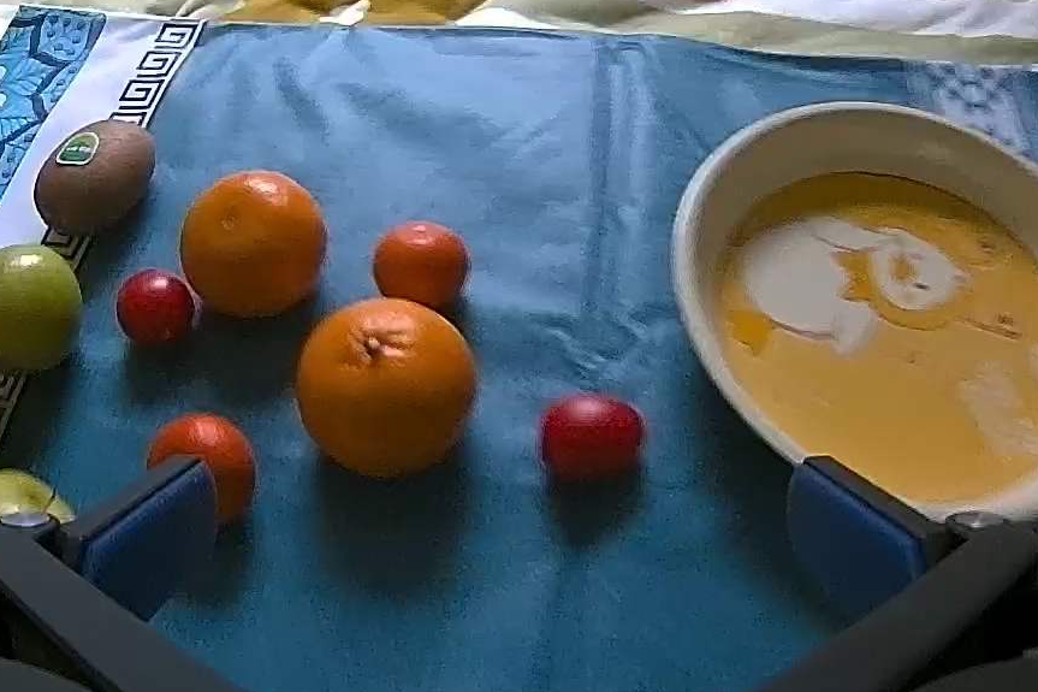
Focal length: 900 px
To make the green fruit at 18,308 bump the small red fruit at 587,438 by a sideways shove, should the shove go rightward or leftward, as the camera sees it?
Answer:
Rightward
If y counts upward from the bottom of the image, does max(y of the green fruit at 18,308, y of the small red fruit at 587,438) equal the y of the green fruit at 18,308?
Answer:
Yes
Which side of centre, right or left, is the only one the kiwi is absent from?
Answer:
Right
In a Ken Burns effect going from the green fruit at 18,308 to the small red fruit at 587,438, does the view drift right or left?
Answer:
Right
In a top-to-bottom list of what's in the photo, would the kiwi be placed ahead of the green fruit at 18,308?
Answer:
Yes
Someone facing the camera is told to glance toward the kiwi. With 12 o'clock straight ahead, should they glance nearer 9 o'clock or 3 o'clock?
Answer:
3 o'clock
